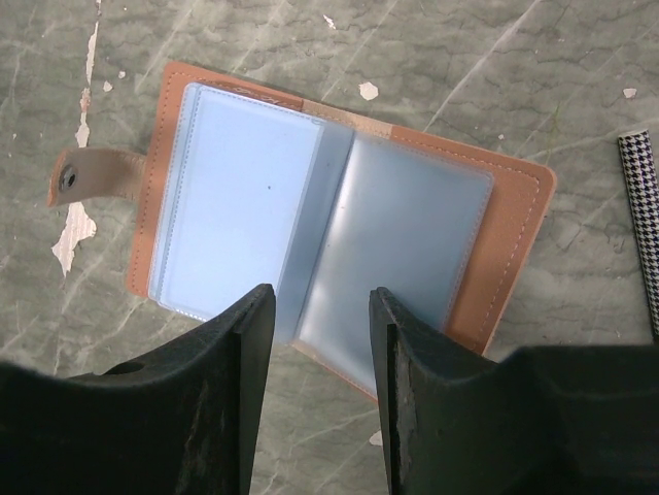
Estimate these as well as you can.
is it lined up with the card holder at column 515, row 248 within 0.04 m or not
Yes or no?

No

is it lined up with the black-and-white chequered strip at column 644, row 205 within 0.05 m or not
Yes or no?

No

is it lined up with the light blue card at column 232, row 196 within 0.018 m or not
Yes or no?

No

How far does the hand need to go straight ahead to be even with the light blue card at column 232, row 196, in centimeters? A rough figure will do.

4 cm

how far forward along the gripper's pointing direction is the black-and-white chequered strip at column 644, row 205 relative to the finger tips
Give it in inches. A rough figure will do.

1 in

